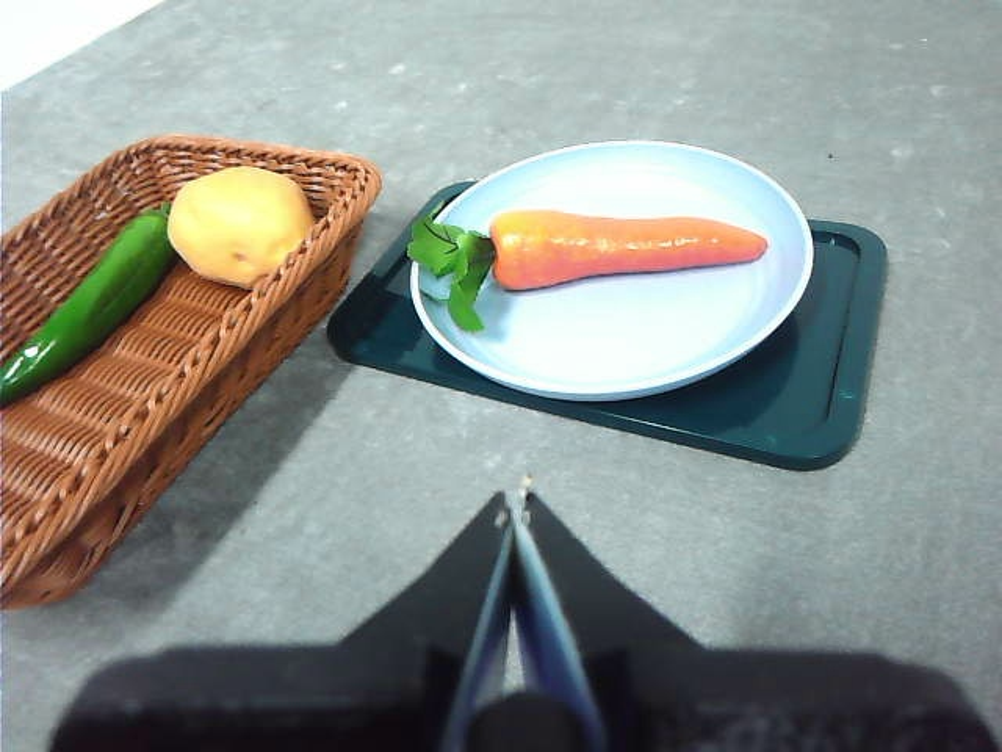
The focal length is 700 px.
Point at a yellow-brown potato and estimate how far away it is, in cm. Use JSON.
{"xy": [240, 223], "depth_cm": 36.3}
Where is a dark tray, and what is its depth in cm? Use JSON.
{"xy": [814, 406], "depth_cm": 29.7}
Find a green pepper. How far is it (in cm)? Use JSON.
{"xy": [86, 303], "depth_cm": 37.4}
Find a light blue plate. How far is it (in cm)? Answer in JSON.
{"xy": [628, 345], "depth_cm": 33.4}
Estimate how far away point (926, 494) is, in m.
0.270
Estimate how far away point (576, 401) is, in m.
0.315
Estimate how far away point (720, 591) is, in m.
0.257
